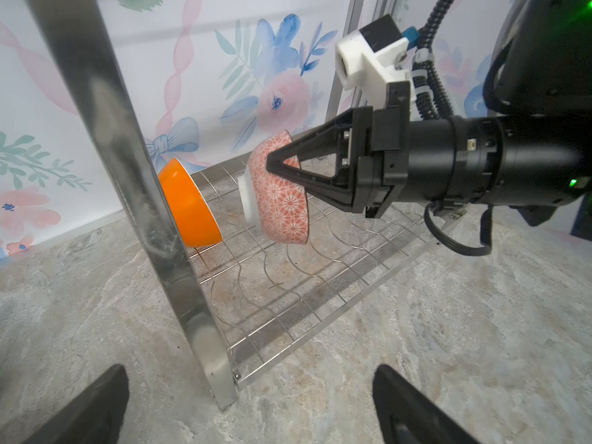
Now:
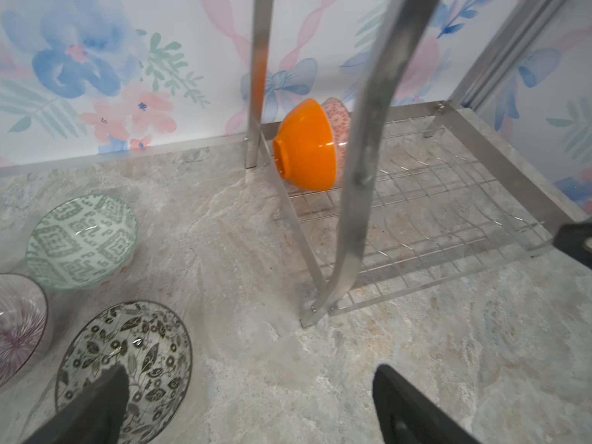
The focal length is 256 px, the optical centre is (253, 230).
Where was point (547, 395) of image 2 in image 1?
[492, 389]
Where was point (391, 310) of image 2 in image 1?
[317, 350]
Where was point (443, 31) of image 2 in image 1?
[303, 69]
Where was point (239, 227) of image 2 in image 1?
[138, 309]
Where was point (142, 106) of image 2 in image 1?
[8, 207]
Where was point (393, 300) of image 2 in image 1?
[317, 337]
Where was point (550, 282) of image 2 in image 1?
[460, 264]
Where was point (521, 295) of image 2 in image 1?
[439, 286]
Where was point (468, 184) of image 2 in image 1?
hidden
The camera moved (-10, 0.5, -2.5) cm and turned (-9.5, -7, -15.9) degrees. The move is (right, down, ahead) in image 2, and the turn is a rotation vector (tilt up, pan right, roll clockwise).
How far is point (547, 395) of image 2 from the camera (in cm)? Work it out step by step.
Match in image 1: (492, 389)
Lens distortion: small, but non-square pixels can throw off triangulation
Estimated depth: about 29.7 cm
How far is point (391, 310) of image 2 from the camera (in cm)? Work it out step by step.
Match in image 1: (317, 350)
Lens distortion: small, but non-square pixels can throw off triangulation
Estimated depth: about 33.6 cm
